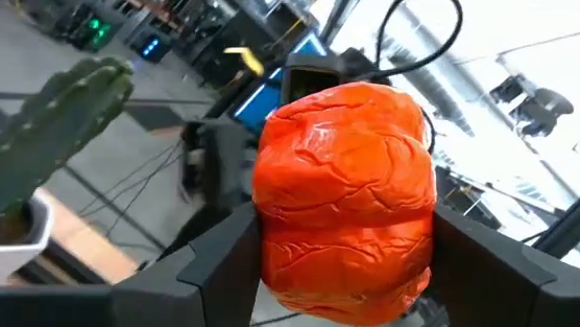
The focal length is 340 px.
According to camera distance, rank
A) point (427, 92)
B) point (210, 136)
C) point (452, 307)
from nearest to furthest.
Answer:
point (452, 307) < point (210, 136) < point (427, 92)

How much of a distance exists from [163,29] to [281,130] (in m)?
5.59

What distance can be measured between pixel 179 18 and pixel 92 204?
3.67 metres

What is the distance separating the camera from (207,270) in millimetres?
65

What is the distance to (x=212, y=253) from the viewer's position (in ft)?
0.23

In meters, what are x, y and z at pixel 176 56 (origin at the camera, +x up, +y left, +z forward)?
(1.631, 1.727, 5.245)

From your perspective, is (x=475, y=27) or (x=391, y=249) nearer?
(x=391, y=249)

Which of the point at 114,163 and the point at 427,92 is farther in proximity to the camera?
the point at 427,92

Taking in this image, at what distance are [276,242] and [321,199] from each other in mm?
18

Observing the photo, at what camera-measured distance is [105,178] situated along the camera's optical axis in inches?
97.93

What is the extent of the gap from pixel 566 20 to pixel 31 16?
5025mm

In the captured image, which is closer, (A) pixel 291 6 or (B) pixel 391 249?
(B) pixel 391 249

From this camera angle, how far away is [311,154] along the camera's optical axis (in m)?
0.09

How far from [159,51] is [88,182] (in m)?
3.38

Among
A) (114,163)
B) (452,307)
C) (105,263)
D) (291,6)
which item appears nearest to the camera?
(452,307)

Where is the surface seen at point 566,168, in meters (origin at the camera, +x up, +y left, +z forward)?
(-0.063, -3.276, 3.782)

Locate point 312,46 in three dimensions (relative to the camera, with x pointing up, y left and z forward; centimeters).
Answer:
(40.9, -8.0, 117.7)

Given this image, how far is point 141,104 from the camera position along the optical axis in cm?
404.5

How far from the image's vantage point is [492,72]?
3664 millimetres

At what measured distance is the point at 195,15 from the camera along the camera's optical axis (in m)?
4.99

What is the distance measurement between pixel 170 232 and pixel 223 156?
252.3cm

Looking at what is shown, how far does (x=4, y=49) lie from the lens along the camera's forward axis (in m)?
2.80

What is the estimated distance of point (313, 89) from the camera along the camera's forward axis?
255 mm
